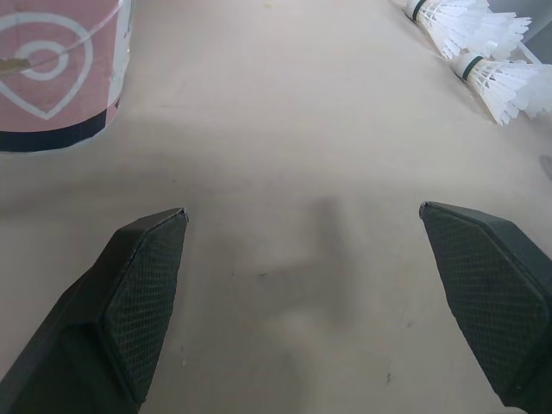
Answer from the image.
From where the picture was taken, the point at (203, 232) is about 11.0 centimetres away.
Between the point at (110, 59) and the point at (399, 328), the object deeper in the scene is the point at (399, 328).
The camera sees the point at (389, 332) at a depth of 11.8 centimetres.
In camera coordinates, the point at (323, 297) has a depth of 11.5 centimetres.
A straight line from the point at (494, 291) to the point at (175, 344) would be 7.5 centimetres long.
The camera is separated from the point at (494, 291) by 6.8 centimetres.
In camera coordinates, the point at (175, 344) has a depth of 8.6 centimetres.
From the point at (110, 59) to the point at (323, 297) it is 10.0 centimetres.
